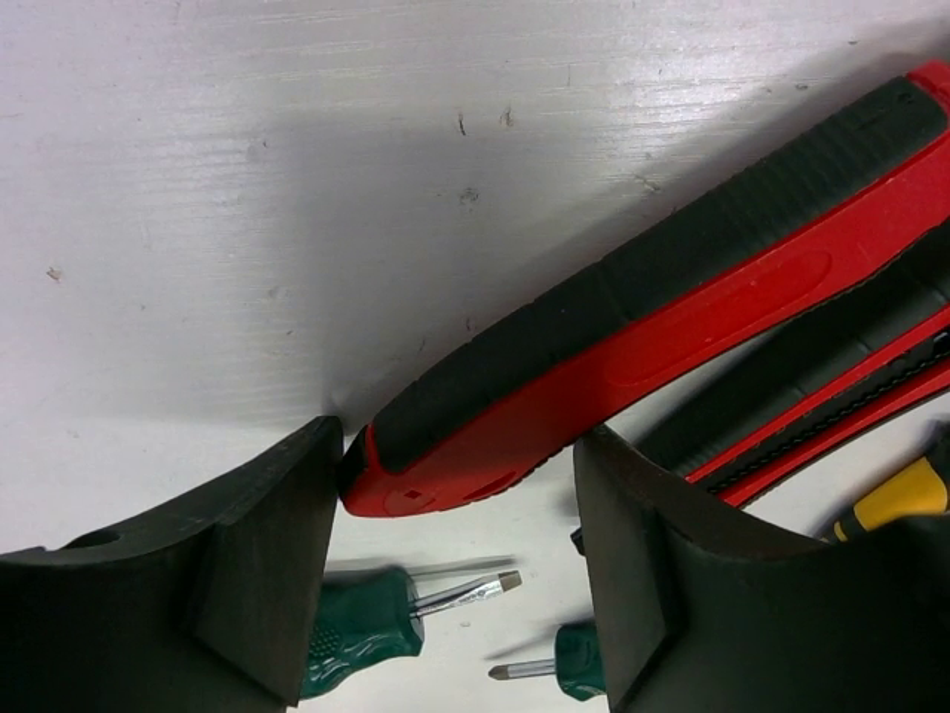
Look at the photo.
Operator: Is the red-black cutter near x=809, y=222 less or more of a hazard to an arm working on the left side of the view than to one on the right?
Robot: less
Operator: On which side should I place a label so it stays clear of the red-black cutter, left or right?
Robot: left
